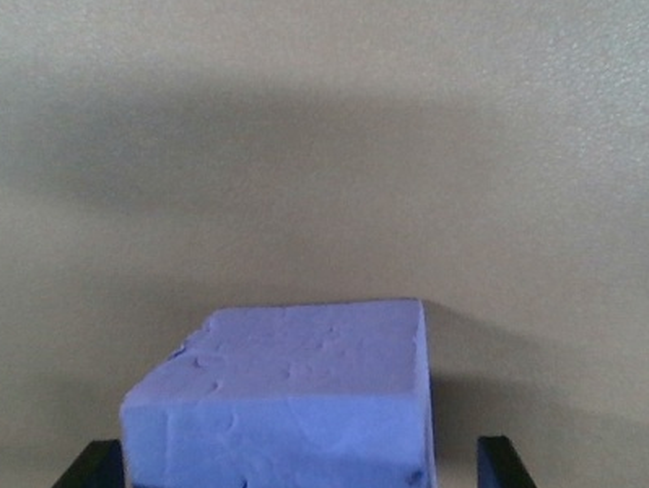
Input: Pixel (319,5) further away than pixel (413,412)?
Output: yes
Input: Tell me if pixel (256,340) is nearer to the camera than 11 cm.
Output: no
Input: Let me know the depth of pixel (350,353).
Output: 13.9 cm or so.
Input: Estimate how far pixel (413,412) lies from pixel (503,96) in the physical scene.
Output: It's about 8.6 cm.
